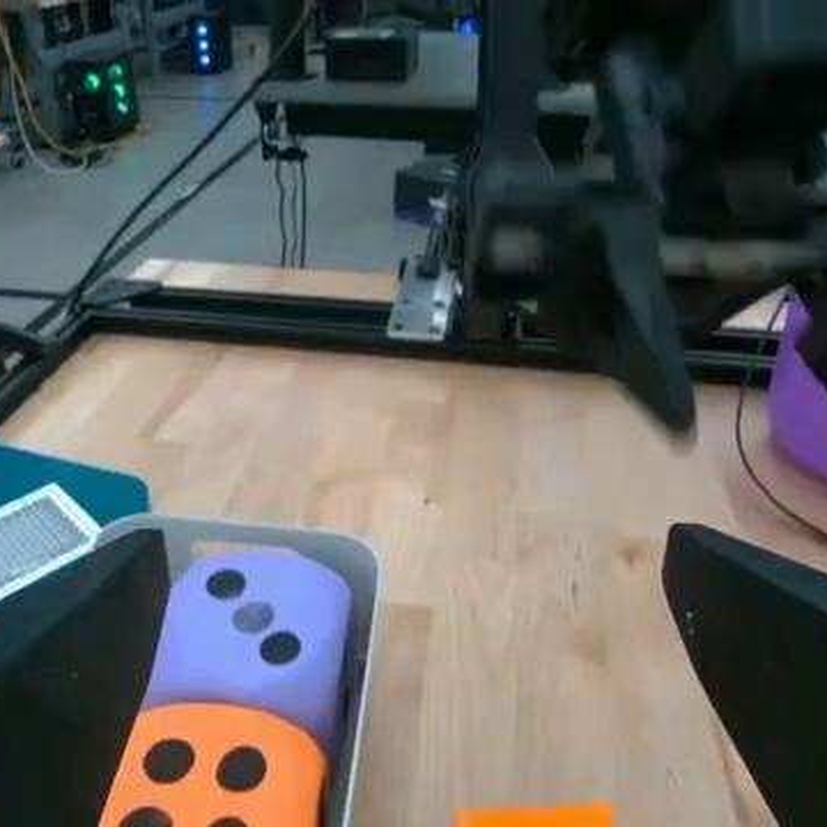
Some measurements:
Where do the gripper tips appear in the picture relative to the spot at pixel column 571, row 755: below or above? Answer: Above.
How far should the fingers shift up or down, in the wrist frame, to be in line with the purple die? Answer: Down by 13.0 cm.
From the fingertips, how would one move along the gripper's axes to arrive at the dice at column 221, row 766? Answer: Left by 5.2 cm, down by 14.1 cm, forward by 10.1 cm.
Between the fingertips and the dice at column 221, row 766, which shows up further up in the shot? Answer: The fingertips.
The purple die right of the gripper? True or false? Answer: False.
